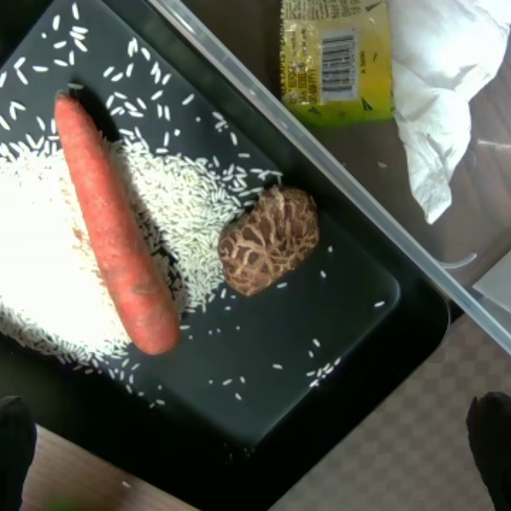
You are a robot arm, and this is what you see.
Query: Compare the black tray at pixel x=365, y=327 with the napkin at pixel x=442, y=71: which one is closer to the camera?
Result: The napkin is the nearer one.
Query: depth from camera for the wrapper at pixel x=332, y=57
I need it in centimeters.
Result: Around 21 centimeters.
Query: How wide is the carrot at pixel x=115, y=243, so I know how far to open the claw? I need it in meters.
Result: Somewhere near 0.02 meters.
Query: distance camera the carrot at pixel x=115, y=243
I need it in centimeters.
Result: Close to 22 centimeters.
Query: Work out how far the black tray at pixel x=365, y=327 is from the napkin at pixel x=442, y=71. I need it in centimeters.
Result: ~16 centimeters
